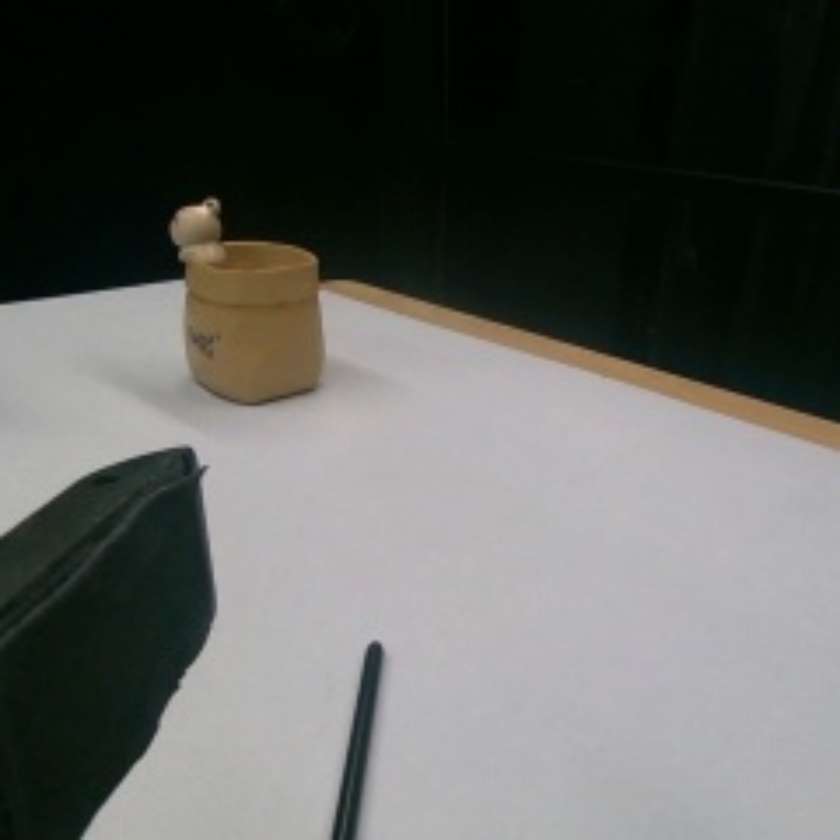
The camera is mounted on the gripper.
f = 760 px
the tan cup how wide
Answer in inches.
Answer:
Around 2.9 inches.
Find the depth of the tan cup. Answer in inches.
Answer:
Around 16.4 inches.
